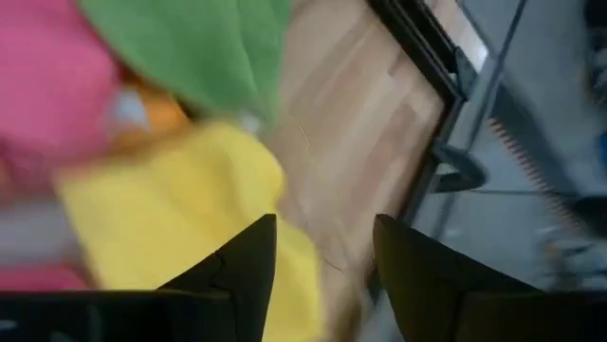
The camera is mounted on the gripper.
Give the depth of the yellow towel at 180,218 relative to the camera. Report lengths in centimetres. 18.1 centimetres
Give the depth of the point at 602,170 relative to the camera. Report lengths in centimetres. 286.6 centimetres
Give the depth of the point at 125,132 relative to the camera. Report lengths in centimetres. 18.7 centimetres
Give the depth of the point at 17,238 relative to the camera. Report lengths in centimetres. 19.1 centimetres
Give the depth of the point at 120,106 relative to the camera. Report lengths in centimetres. 18.7 centimetres
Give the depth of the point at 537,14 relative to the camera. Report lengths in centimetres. 266.6 centimetres
